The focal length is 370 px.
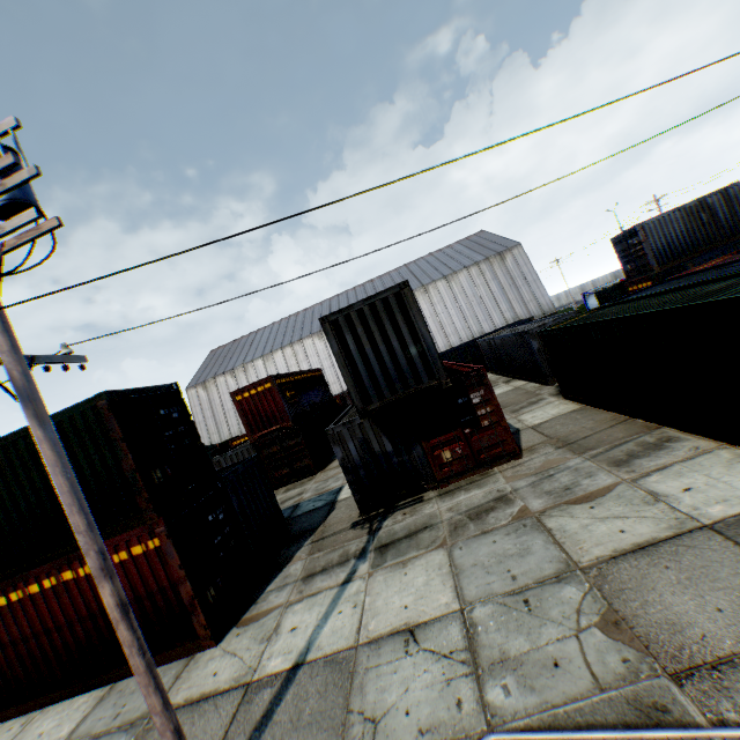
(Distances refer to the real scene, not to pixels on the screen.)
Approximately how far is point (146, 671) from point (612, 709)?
5227 mm

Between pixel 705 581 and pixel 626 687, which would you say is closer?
pixel 626 687

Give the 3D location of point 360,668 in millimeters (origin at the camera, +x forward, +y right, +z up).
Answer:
(5750, -153, -4645)

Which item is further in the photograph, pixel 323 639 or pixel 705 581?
pixel 323 639

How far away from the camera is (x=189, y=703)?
657 centimetres

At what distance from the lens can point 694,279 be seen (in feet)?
38.1

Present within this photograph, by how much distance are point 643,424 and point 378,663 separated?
8928 millimetres

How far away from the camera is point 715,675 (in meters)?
3.77

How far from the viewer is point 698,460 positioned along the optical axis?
7406 millimetres

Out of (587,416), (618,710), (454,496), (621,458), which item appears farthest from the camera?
(587,416)

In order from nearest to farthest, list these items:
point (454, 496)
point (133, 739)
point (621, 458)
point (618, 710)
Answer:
point (618, 710) → point (133, 739) → point (621, 458) → point (454, 496)

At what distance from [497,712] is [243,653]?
5291 millimetres

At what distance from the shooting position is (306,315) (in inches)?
2234

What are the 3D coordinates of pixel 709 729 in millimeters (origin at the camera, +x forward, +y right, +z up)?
(3309, 3035, -3210)

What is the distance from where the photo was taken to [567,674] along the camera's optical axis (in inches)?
173

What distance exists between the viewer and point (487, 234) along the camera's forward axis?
54500 mm

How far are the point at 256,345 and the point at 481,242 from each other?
117 ft

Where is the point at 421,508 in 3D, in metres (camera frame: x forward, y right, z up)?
(10.58, 1.47, -3.95)

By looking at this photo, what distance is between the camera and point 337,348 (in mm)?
9898

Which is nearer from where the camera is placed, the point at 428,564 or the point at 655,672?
the point at 655,672

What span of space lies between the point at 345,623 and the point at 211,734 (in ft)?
8.18

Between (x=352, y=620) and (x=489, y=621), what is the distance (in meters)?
2.70

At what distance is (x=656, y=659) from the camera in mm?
4145
